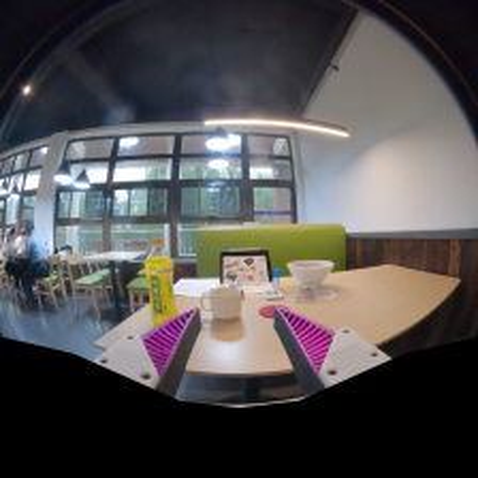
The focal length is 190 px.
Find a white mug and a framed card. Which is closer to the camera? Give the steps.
White mug: at (225, 301), depth: about 44.8 cm
Framed card: at (246, 269), depth: about 90.7 cm
Depths: 44.8 < 90.7
Closer: white mug
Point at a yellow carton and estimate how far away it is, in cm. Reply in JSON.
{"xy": [161, 287], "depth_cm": 38.8}
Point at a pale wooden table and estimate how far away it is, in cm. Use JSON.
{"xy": [235, 353], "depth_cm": 30.5}
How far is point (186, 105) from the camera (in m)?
2.581
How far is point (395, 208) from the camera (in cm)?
112.0
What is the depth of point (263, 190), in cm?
355.7
